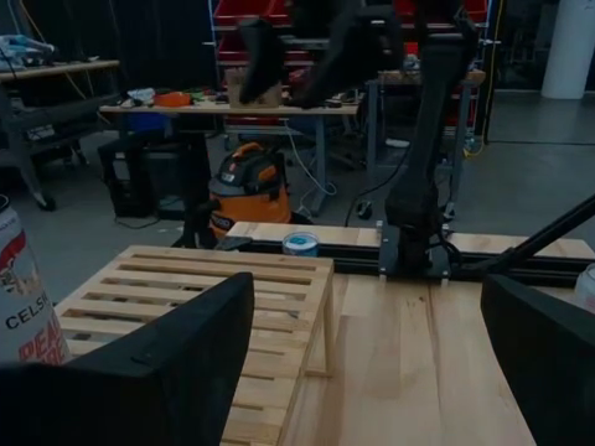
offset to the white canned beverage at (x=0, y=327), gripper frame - 7.3 in to the left, 2.5 in down, 3.0 in forward
